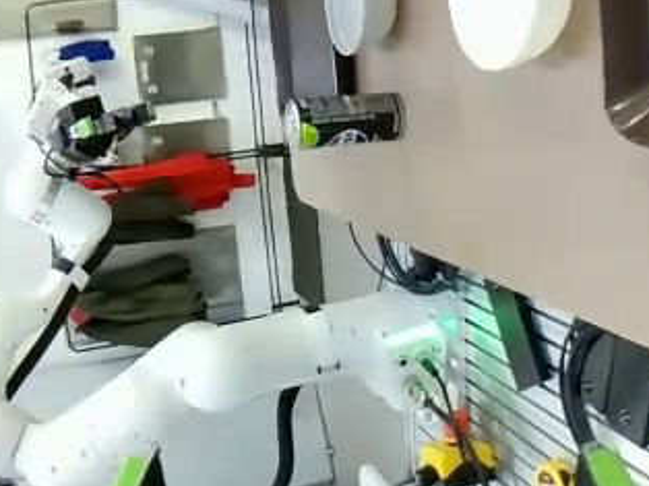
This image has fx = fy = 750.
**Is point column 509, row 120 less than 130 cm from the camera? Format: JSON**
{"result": true}

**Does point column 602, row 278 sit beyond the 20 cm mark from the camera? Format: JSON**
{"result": true}

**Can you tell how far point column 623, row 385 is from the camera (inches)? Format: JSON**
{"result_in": 26.2}

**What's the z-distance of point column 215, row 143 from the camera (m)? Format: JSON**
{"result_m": 4.333}

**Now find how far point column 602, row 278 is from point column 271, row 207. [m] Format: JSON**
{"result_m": 4.038}

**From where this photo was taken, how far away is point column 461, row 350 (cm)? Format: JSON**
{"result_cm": 100.2}

